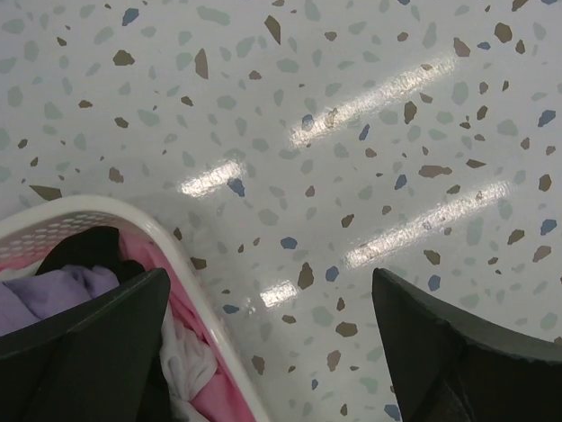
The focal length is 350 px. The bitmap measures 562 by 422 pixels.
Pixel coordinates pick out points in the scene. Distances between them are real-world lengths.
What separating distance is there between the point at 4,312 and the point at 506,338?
29.8cm

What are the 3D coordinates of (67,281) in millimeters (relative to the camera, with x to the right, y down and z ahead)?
(-142, 47, 233)

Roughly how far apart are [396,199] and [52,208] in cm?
28.4

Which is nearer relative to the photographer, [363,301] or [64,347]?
[64,347]

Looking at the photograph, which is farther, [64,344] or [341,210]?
[341,210]

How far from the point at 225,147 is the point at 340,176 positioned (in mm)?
112

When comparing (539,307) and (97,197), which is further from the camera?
(539,307)

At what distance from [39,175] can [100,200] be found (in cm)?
14.0

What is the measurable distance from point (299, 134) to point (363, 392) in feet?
0.86

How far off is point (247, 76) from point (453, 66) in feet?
0.63

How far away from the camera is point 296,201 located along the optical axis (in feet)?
1.09

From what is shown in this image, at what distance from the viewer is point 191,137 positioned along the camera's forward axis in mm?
332

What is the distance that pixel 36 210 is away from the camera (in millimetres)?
252

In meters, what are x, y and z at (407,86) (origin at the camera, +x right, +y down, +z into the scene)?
(0.118, -0.115, 0.323)

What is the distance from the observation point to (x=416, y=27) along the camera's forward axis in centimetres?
31.9

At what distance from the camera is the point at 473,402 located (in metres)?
0.07

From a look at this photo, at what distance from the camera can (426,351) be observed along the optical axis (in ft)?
0.30

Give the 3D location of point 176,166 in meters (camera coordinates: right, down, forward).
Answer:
(-0.099, -0.042, 0.335)

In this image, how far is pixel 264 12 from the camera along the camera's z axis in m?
0.32

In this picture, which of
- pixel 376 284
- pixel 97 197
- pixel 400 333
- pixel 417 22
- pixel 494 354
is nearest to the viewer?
pixel 494 354

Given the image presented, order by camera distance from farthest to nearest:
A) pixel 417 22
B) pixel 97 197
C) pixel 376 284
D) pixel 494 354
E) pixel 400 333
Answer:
pixel 417 22 > pixel 97 197 > pixel 376 284 > pixel 400 333 > pixel 494 354

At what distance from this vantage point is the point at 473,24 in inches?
12.48

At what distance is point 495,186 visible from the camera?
1.072 feet
